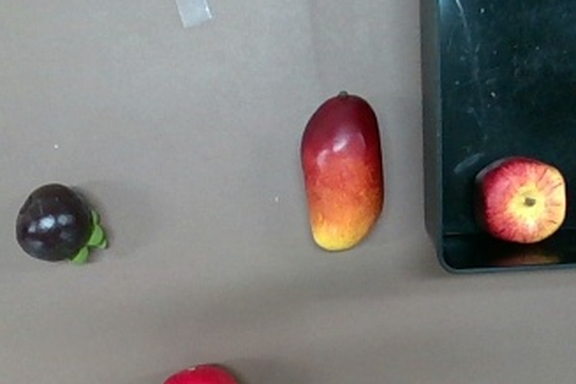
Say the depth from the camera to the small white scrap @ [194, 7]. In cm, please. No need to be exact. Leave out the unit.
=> 55
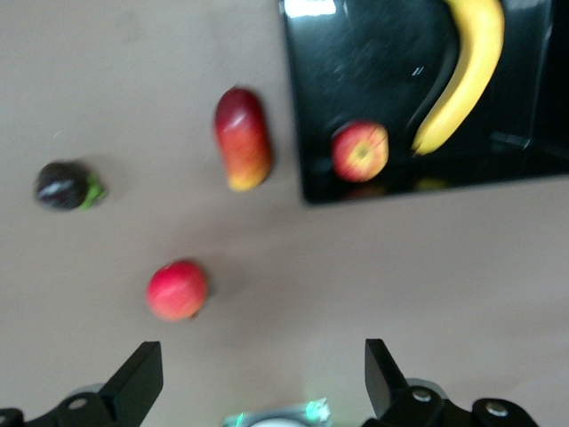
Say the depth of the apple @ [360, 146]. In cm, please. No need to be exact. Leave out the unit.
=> 39
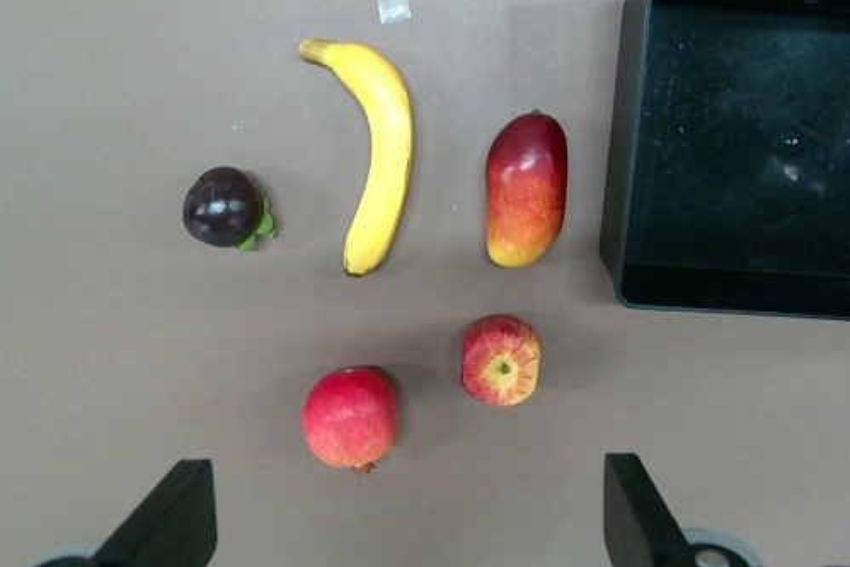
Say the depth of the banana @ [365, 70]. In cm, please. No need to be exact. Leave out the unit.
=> 50
